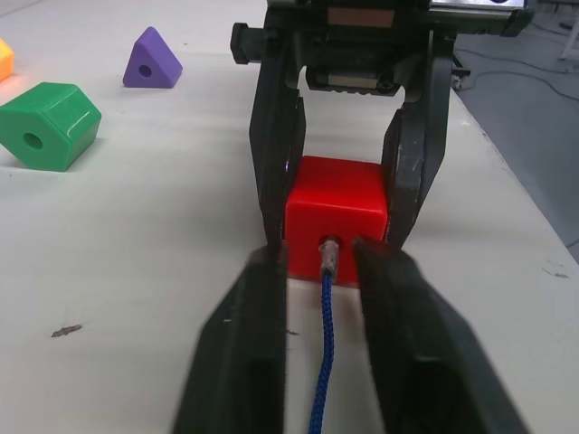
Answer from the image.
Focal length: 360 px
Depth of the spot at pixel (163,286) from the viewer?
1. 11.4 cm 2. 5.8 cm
1
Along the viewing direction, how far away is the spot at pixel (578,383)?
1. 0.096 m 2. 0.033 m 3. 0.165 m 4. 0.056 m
1
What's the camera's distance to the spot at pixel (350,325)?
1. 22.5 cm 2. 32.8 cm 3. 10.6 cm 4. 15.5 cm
3
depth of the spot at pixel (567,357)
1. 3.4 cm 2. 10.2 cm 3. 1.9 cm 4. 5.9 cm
2
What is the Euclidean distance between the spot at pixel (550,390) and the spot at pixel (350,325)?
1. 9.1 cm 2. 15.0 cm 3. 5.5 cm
3
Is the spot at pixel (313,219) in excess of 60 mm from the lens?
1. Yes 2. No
1
